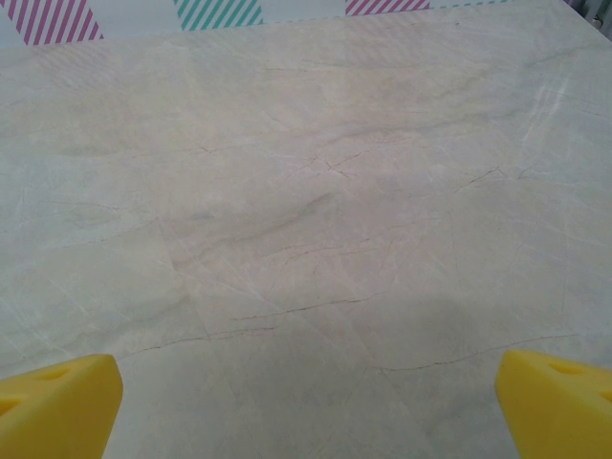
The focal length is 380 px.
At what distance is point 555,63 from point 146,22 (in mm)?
387

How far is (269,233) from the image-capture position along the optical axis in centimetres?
20.4

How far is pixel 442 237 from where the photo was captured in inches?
7.64

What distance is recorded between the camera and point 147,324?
0.175 meters

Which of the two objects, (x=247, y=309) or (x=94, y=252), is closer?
(x=247, y=309)

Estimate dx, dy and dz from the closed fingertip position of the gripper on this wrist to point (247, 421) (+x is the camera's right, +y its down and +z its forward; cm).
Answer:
(-2.3, 3.9, 5.3)

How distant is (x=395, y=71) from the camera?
0.986ft

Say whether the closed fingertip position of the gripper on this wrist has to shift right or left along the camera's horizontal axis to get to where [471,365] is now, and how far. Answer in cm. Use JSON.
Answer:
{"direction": "right", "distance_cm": 6.8}

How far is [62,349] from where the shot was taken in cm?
17.0

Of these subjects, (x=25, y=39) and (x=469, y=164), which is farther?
(x=25, y=39)

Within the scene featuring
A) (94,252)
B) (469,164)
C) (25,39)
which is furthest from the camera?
(25,39)

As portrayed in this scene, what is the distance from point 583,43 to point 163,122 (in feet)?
1.127

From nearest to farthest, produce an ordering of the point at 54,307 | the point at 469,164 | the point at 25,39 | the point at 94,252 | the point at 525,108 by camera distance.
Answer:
the point at 54,307 < the point at 94,252 < the point at 469,164 < the point at 525,108 < the point at 25,39

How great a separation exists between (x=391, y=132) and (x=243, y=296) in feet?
0.491

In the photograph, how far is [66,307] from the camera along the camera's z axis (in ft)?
0.605

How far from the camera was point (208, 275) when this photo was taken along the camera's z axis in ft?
0.623

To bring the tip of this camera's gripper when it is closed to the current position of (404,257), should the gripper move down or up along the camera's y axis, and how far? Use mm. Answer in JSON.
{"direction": "up", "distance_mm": 22}

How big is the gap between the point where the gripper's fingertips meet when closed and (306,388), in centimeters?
6.6

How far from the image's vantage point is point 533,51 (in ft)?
1.000

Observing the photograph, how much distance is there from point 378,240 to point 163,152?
15.9 cm

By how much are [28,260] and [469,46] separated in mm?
360

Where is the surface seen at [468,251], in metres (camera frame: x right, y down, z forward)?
(0.083, 0.011, 0.188)

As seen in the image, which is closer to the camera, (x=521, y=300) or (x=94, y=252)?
(x=521, y=300)

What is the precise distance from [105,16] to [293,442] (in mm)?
440

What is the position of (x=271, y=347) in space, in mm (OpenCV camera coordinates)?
(-13, 51, 164)

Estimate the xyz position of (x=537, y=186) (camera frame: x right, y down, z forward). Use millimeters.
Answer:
(134, -25, 211)

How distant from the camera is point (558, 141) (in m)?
0.234
